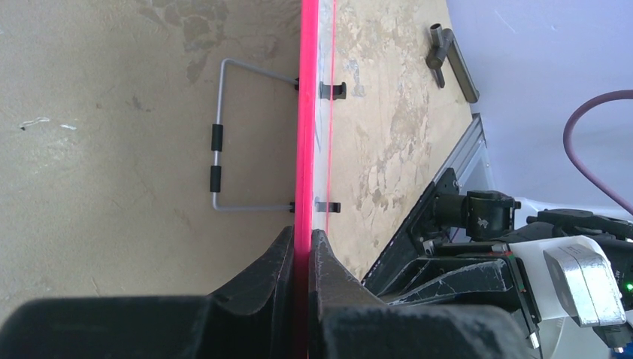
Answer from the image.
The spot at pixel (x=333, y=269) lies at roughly 3.7 in from the camera.
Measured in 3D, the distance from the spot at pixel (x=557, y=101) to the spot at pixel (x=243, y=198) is 26.9 in.
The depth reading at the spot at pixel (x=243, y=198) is 13.9 in.
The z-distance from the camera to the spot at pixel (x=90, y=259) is 10.2 in.
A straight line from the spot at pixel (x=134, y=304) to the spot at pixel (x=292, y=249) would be 3.2 in long.
